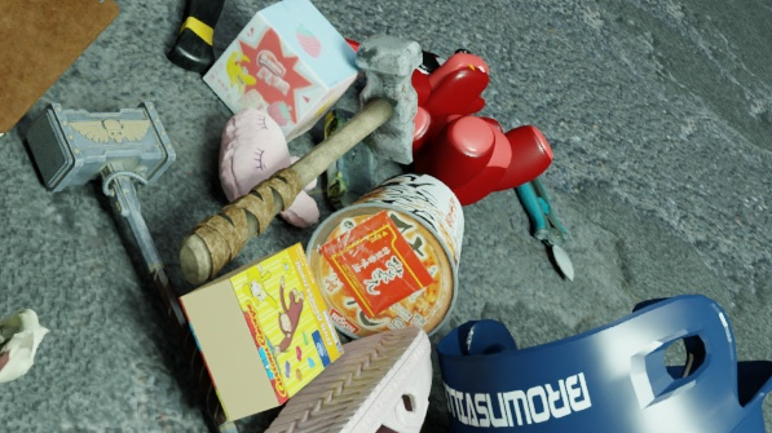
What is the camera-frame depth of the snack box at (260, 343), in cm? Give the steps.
Opposite edges: (229, 272), (282, 405)
Actual size parallel to the image plane ~ 10.0 cm
Size in the image = sqrt((282 - 229)**2 + (405 - 272)**2) = 143 px
Focal length ~ 1190 px
Distance = focal length * actual size / size in the image = 1190 * 10.0 / 143 = 83.2 cm
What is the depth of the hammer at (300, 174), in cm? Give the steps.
Opposite edges: (417, 43), (194, 285)
Actual size parallel to the image plane ~ 26.0 cm
Size in the image = sqrt((417 - 194)**2 + (285 - 43)**2) = 329 px
Distance = focal length * actual size / size in the image = 1190 * 26.0 / 329 = 94.0 cm
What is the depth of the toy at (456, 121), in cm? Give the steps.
Opposite edges: (458, 51), (512, 188)
Actual size parallel to the image plane ~ 14.4 cm
Size in the image = sqrt((512 - 458)**2 + (188 - 51)**2) = 147 px
Distance = focal length * actual size / size in the image = 1190 * 14.4 / 147 = 116.6 cm
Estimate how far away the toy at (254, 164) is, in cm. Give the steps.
Opposite edges: (247, 107), (300, 228)
Actual size parallel to the image plane ~ 10.9 cm
Size in the image = sqrt((300 - 247)**2 + (228 - 107)**2) = 132 px
Distance = focal length * actual size / size in the image = 1190 * 10.9 / 132 = 98.3 cm
